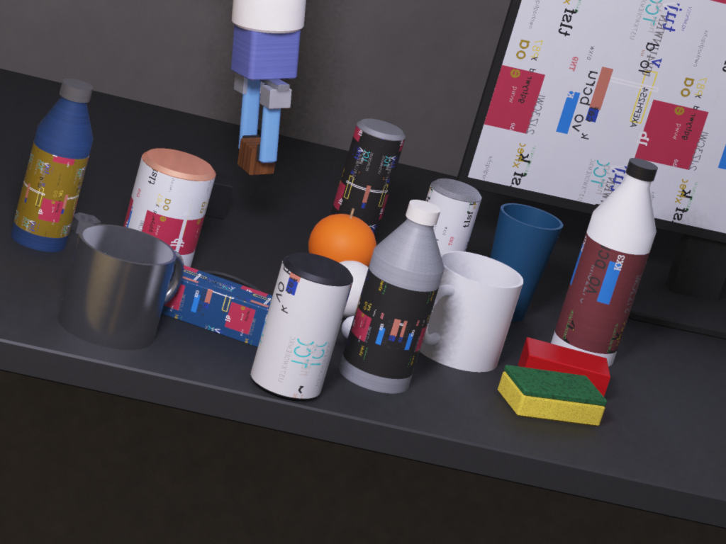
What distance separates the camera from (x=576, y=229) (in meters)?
3.327

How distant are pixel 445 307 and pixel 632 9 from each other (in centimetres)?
44.4

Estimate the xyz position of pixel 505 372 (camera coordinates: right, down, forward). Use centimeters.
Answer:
(13.6, 9.6, 276.6)

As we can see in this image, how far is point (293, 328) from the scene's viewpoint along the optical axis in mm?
2582

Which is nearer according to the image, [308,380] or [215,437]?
[308,380]

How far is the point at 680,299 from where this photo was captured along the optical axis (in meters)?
3.160

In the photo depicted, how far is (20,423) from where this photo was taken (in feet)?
11.339

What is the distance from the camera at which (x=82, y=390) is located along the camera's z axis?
11.312 feet

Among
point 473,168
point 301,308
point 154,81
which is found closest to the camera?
point 301,308

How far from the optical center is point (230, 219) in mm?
3026

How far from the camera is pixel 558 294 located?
3094 mm

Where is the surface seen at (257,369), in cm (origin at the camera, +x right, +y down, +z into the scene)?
(-9.5, 8.8, 261.2)

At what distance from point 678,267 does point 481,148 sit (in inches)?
10.76

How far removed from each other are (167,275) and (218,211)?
0.409 metres

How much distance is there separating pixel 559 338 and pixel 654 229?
5.82 inches

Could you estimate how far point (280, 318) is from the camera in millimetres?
2586

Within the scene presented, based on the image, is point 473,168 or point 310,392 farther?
point 473,168
